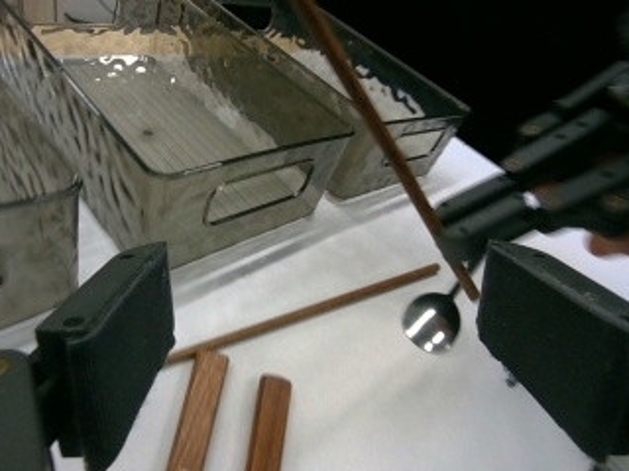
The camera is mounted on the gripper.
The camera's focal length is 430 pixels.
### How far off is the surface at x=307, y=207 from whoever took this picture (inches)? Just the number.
12.4

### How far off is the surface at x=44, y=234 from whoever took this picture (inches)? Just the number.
6.7

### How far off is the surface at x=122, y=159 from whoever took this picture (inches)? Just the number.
8.0

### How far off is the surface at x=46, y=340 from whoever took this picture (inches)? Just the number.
2.4

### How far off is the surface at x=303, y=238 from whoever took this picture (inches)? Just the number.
12.3

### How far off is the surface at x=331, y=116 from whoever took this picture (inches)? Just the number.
11.8

